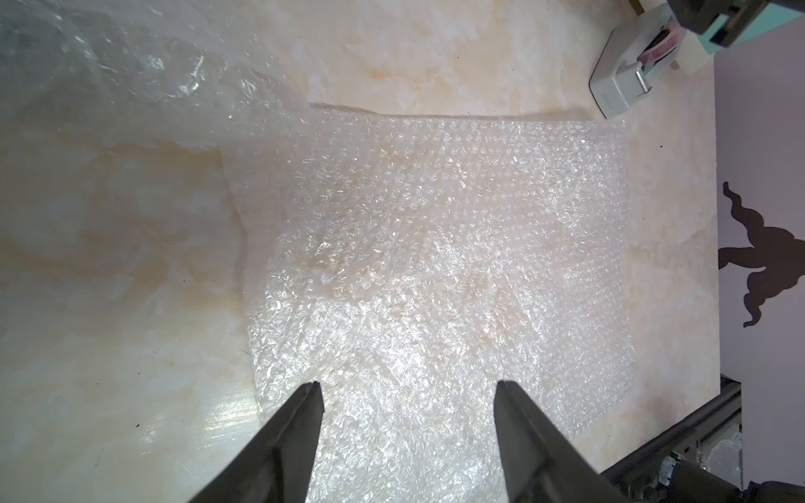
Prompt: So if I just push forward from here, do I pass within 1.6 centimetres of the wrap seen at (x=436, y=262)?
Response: no

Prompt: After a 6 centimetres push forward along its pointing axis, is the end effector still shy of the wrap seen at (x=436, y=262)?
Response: yes

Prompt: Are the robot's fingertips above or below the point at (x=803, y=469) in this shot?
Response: above

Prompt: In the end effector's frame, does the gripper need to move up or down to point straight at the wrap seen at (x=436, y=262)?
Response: down

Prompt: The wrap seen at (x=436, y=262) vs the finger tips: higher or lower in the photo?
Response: higher

